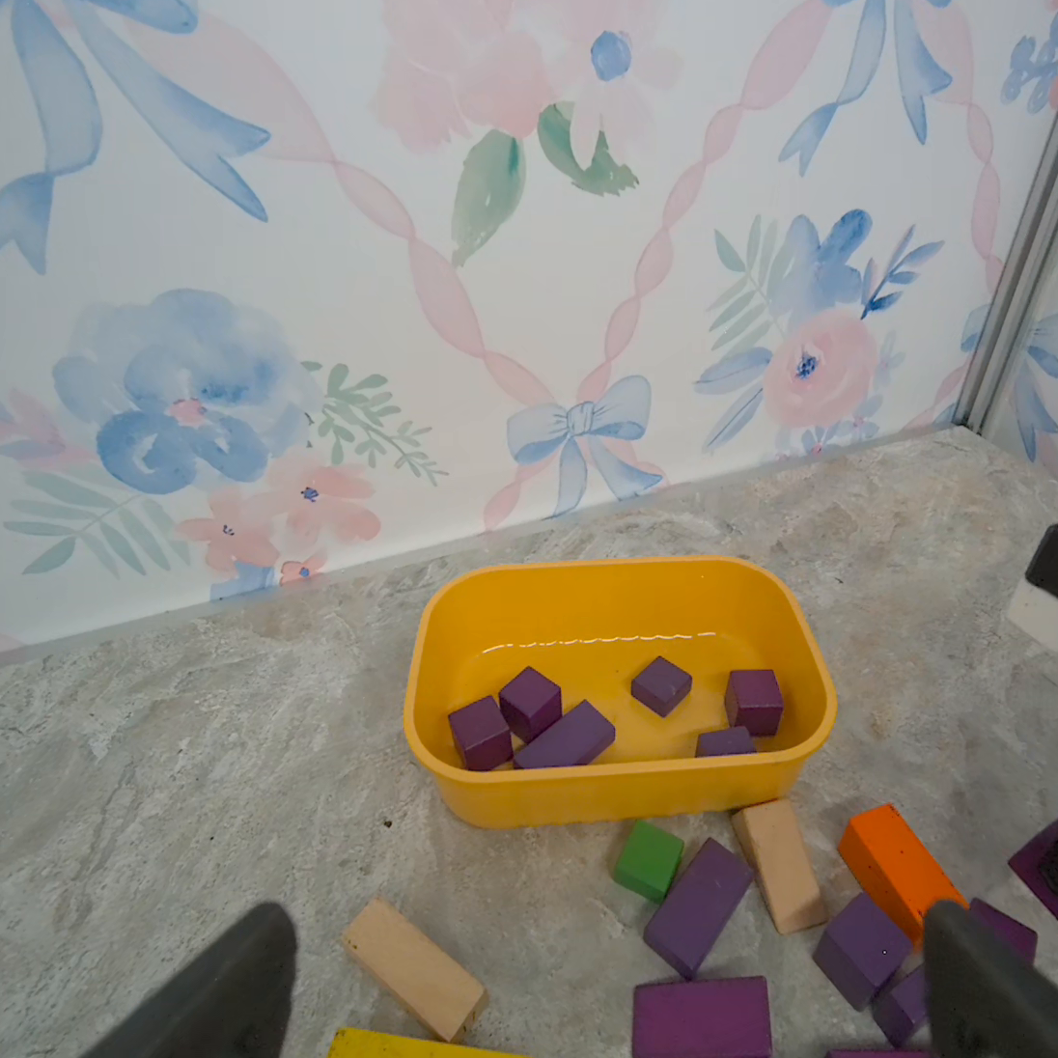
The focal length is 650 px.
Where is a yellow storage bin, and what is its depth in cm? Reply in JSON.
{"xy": [581, 622], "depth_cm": 47.2}
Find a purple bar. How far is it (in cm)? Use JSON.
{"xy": [581, 734], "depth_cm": 39.5}
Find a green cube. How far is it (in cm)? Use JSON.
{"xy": [653, 850], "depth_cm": 35.2}
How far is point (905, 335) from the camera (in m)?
0.706
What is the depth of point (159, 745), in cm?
41.4
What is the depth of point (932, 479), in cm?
66.5
